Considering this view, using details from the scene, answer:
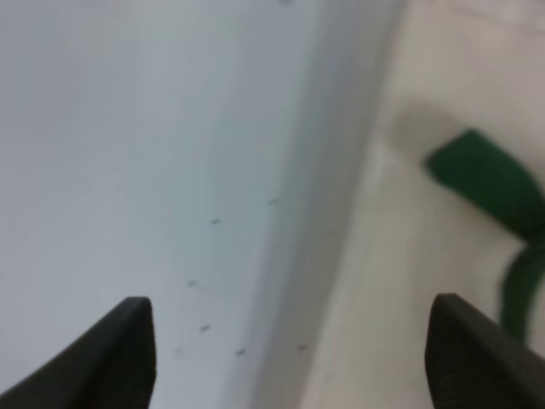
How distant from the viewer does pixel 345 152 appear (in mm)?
275

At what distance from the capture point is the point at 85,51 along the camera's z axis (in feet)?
0.88

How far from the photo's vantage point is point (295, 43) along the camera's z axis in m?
0.26

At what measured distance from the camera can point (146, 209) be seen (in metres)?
0.28

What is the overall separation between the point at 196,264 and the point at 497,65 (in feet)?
0.62

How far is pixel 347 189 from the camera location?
0.909 feet

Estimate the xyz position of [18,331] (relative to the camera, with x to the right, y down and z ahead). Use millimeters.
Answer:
(-142, 73, 293)

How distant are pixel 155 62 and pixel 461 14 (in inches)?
6.23

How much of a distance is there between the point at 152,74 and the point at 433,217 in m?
0.17

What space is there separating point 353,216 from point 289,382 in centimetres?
10.2

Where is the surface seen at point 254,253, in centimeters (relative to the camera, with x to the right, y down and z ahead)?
(-1.0, 2.9, 28.5)

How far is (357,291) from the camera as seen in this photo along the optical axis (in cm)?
28.8

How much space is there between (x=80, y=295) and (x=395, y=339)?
0.581ft

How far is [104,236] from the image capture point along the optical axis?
28.5cm

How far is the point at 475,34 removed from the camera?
0.873ft

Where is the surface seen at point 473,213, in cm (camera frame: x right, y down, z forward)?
(10.9, 0.6, 28.1)

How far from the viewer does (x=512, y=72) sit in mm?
269

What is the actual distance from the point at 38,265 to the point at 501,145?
25.8 centimetres
